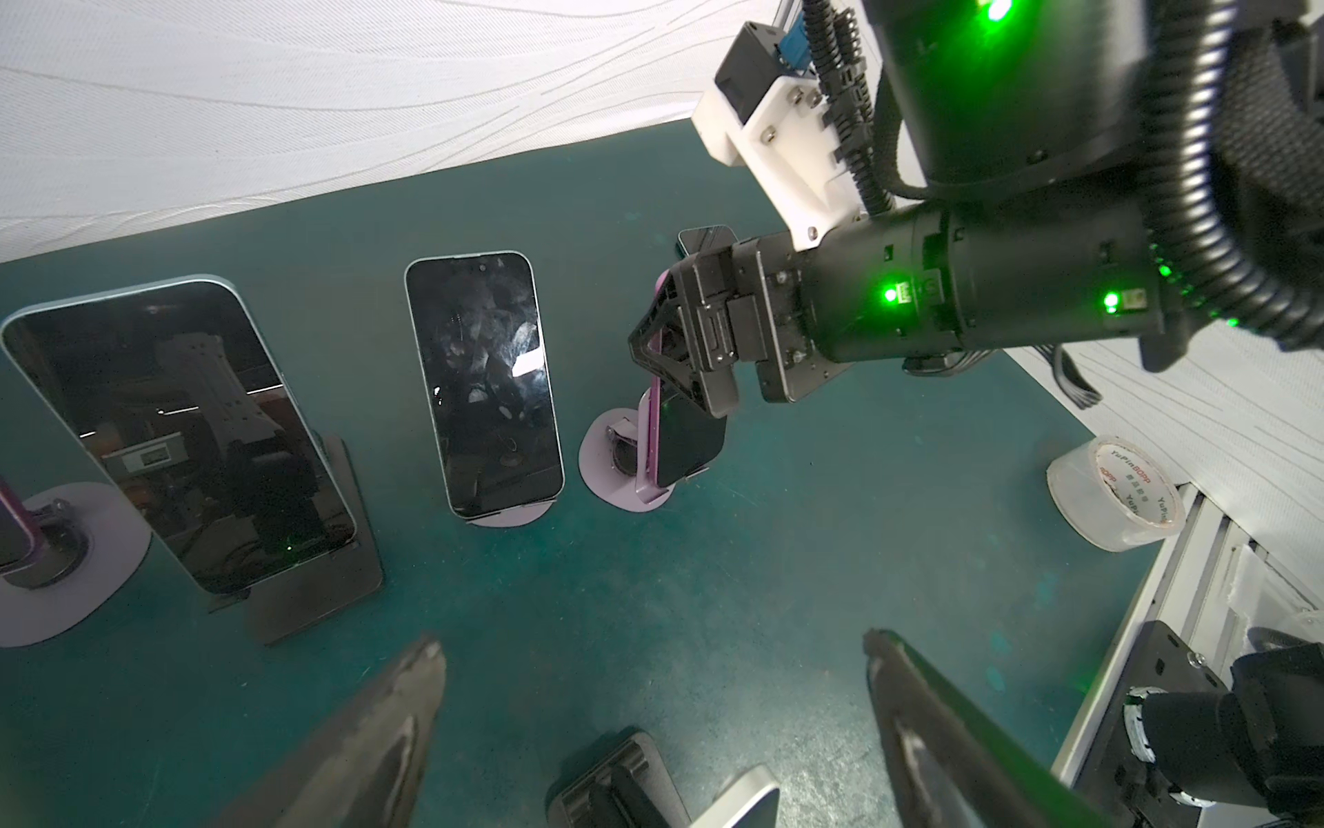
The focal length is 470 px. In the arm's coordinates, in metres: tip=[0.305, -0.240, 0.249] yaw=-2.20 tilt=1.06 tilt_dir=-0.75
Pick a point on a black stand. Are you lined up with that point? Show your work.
Black stand: at (319, 588)
Where the gripper would land if lowered vertically: (563, 706)
Error right in the image ≈ -0.155 m
Error up in the image ≈ 0.057 m
Image right, in the arm's axes = (cos(yaw), sin(yaw)) = (cos(-2.20), sin(-2.20)) = (-0.589, -0.808)
Image up, in the arm's axes = (-sin(yaw), cos(yaw)) = (0.808, -0.589)
Move = error right * image right + error up * image up = -0.155 * (-0.589, -0.808) + 0.057 * (0.808, -0.589) = (0.137, 0.092) m
Goal = tip + move = (0.305, -0.240) + (0.137, 0.092) = (0.442, -0.148) m
Distance to move = sqrt(0.137^2 + 0.092^2) = 0.165 m
Lined up (within 0.02 m)? 0.165 >= 0.02, so no
